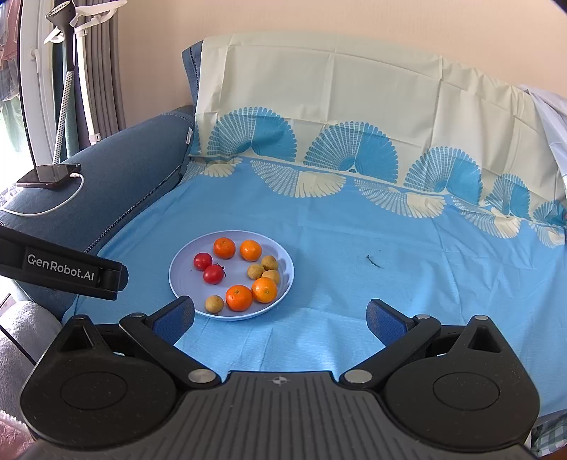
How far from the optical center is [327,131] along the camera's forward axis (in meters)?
0.670

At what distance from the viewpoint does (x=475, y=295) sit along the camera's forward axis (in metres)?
0.383

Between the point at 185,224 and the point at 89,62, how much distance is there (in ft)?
2.630

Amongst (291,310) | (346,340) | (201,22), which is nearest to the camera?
(346,340)

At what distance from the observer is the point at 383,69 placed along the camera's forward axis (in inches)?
22.41

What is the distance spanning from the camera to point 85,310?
322 millimetres

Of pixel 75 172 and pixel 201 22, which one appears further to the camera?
pixel 201 22

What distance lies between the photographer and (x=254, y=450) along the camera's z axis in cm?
3.5

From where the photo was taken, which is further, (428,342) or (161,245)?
(161,245)

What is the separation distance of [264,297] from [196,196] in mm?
342

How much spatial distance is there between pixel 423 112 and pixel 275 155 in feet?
1.443

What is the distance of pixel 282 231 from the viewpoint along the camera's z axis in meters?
0.518

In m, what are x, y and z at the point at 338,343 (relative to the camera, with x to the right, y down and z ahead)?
(0.075, 0.138, 0.321)

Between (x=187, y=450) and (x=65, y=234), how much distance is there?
1.445 feet

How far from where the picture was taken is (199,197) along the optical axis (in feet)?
1.941

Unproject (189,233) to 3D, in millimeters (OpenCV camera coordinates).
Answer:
(-176, -9, 495)

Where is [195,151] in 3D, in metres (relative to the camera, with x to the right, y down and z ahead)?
(-0.245, -0.247, 0.713)

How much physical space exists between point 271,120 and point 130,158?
1.246 ft

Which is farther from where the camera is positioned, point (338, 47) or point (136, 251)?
point (338, 47)

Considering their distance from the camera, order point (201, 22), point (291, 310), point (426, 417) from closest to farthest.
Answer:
point (426, 417)
point (291, 310)
point (201, 22)

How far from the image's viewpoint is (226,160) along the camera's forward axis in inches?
28.25

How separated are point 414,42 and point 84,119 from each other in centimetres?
109.2

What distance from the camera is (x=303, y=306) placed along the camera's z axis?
0.369 meters
